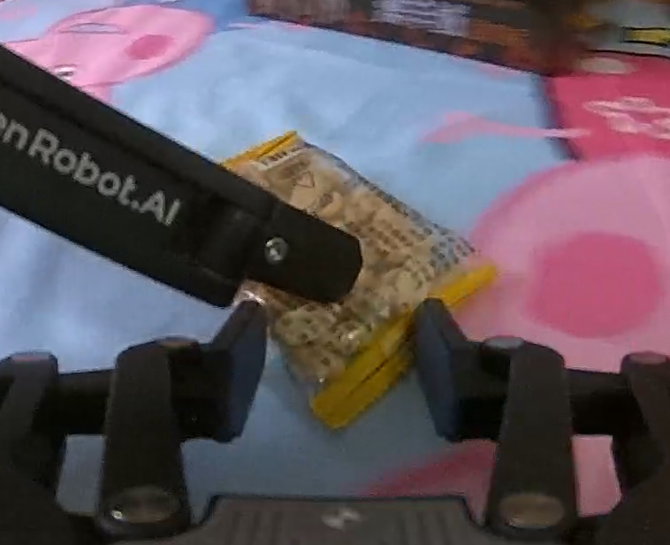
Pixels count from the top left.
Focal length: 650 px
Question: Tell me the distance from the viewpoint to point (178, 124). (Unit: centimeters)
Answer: 26.8 cm

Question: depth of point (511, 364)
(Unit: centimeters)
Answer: 9.3 cm

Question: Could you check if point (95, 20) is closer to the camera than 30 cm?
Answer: No

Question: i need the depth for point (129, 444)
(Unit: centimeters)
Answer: 7.1 cm

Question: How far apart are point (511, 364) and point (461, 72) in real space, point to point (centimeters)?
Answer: 23.2 cm

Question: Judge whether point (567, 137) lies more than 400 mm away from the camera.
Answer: No

